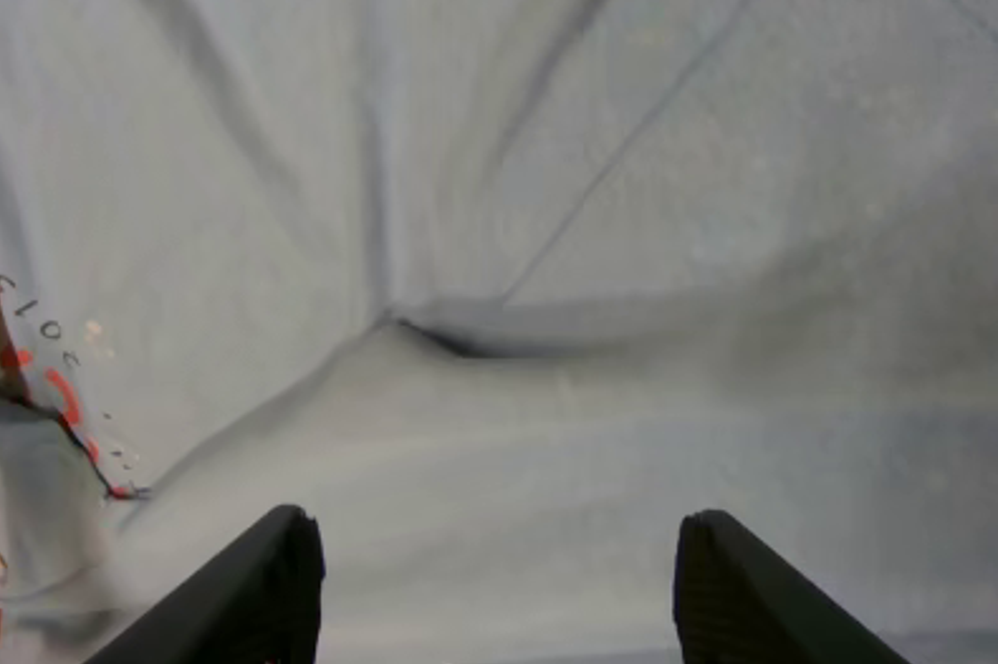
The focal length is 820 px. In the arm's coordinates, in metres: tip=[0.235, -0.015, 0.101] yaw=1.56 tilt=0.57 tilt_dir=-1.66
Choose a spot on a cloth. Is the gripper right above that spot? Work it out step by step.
Cloth: pixel (668, 94)
Where the gripper would land: (771, 248)
Error right in the picture ~ -0.027 m
Error up in the picture ~ 0.032 m
Picture right, in the arm's axes = (cos(yaw), sin(yaw)) = (cos(1.56), sin(1.56)) = (0.011, 1.000)
Picture up, in the arm's axes = (-sin(yaw), cos(yaw)) = (-1.000, 0.011)
Move = error right * picture right + error up * picture up = -0.027 * (0.011, 1.000) + 0.032 * (-1.000, 0.011) = (-0.032, -0.027) m
Target = tip + move = (0.235, -0.015) + (-0.032, -0.027) = (0.203, -0.042) m
Length of the move = sqrt((-0.032)**2 + (-0.027)**2) = 0.042 m
Lined up (within 0.02 m)? 0.042 >= 0.02, so no
